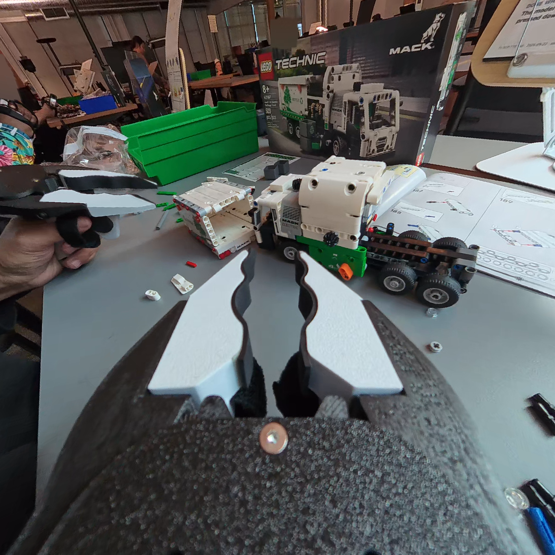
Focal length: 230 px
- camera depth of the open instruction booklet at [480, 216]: 0.28 m
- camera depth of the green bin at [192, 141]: 0.51 m
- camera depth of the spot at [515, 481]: 0.12 m
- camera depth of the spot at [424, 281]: 0.19 m
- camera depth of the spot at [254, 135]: 0.58 m
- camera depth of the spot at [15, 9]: 4.45 m
